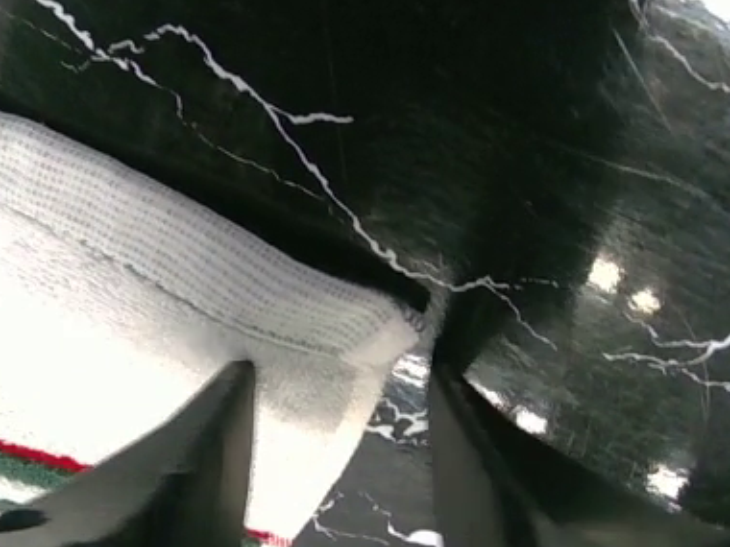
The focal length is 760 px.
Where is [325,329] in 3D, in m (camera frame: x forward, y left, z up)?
(0.139, 0.007, -0.010)

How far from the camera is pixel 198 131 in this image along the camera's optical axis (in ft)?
0.415

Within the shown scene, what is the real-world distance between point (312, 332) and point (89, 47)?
6.2cm

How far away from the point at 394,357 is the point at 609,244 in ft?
0.147

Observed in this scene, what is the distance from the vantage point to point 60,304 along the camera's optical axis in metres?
0.147

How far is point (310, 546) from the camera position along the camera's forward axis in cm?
19.5

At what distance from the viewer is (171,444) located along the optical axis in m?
0.100

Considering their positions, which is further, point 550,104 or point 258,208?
point 258,208

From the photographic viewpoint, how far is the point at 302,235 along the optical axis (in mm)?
136

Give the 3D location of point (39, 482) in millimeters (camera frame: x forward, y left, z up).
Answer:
(190, 84, -54)

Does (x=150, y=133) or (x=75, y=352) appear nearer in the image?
(x=150, y=133)

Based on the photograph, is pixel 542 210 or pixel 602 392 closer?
pixel 542 210

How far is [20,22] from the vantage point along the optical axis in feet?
0.394

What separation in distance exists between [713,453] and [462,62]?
0.095m

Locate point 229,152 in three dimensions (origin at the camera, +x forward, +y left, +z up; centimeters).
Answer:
(12.8, 2.3, 2.1)

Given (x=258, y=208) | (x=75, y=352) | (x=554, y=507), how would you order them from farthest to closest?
(x=75, y=352), (x=258, y=208), (x=554, y=507)

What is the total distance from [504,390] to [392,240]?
41mm

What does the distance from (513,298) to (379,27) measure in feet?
0.176

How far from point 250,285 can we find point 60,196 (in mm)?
37

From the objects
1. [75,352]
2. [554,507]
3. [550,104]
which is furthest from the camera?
[75,352]

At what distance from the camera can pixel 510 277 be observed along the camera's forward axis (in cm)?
13.3

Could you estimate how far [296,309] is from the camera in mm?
138

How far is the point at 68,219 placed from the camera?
135 mm
